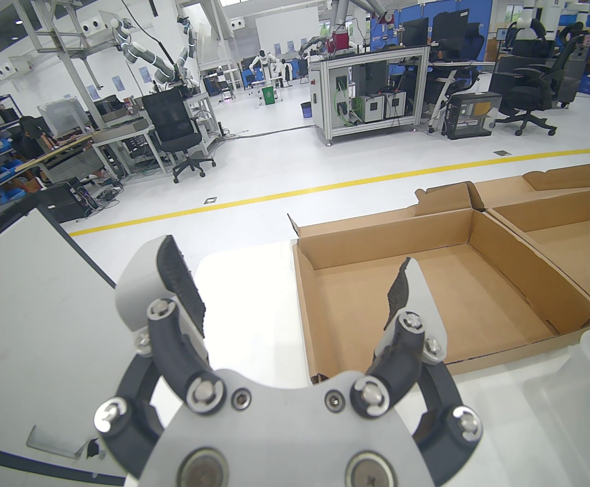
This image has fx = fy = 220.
So how much further back is the spot at pixel (502, 124) than the spot at pixel (518, 290), then (metres)? Reply in plain English.
=> Estimated 2.41m.
What's the camera depth reading for the spot at pixel (168, 77) (metres)? Reply in plain English.
=> Looks like 2.96m.
For this photo, is the spot at pixel (420, 228) or the spot at pixel (208, 164) closer to the camera? Reply in plain English.
=> Going with the spot at pixel (420, 228).
From the camera, how far is the spot at pixel (154, 121) (metres)? Reply in plain English.
=> I'd estimate 2.74m.
Find the distance between the spot at pixel (454, 42) and the camera. [metres] Reply in plain English.
=> Roughly 2.27m from the viewpoint.
